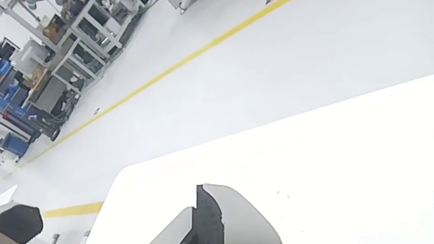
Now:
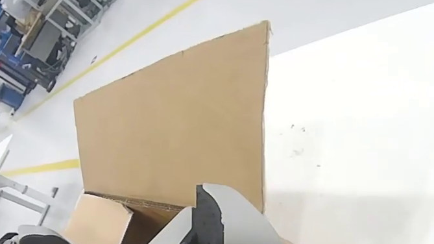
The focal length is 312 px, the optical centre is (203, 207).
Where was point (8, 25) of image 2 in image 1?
[16, 79]
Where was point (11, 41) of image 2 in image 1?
[18, 94]
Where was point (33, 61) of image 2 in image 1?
[38, 112]
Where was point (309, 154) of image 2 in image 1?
[292, 219]
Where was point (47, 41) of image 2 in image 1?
[52, 94]
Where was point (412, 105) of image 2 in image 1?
[379, 178]
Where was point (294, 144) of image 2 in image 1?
[280, 209]
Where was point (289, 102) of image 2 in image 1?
[274, 170]
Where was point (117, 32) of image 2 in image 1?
[119, 86]
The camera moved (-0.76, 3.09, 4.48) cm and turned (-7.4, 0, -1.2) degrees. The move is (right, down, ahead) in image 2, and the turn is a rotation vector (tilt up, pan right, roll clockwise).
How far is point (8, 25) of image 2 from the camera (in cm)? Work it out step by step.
Same point in image 1: (16, 79)
Lens distortion: too large to triangulate
Depth ≈ 477.1 cm
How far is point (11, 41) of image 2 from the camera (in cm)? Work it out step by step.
Same point in image 1: (18, 94)
Lens distortion: too large to triangulate
Depth ≈ 478.5 cm
